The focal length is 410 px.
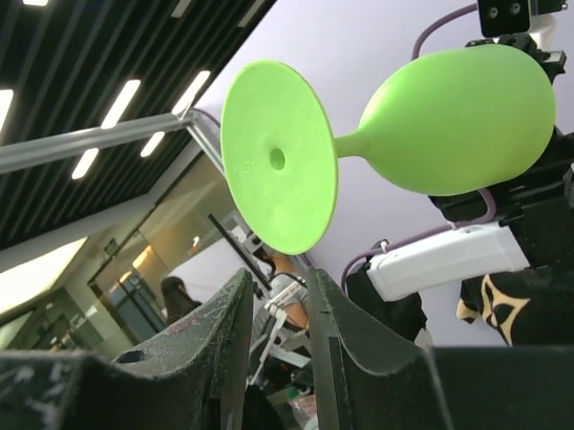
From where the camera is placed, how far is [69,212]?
4.08 m

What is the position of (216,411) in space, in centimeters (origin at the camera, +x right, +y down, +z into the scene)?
(-1.2, 3.4, 7.1)

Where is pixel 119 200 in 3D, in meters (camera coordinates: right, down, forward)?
(-1.858, -0.157, 4.568)

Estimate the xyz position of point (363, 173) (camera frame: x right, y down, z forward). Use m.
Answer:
(0.158, -0.085, 0.845)

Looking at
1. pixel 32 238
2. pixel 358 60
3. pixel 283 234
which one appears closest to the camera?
pixel 283 234

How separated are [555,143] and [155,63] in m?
2.91

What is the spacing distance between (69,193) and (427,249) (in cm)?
391.2

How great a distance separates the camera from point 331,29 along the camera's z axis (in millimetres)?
781

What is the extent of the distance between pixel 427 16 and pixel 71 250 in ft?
14.92

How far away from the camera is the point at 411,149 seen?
0.20 metres

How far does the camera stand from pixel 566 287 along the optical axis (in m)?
0.58

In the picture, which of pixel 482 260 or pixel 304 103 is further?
pixel 482 260

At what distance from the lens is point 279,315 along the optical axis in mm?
1004

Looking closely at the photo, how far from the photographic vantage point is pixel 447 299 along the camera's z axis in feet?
2.75

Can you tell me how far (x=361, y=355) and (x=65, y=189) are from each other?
4.04m

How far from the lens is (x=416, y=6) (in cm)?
69.4

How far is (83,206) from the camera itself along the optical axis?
13.699ft

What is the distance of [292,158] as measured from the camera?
0.507 feet

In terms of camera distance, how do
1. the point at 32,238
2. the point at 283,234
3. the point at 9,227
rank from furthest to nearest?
the point at 32,238 → the point at 9,227 → the point at 283,234

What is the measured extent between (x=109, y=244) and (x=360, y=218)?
449.8cm

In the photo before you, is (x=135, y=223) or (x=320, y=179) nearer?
(x=320, y=179)

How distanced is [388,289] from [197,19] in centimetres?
270.9
